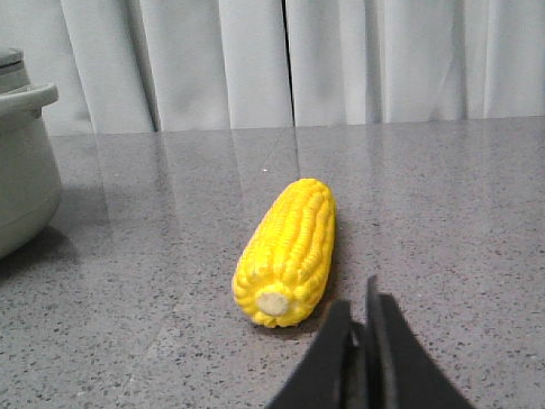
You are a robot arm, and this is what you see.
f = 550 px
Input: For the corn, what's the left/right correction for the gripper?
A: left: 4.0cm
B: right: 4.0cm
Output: A
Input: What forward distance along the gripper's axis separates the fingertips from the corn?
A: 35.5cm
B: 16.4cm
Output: B
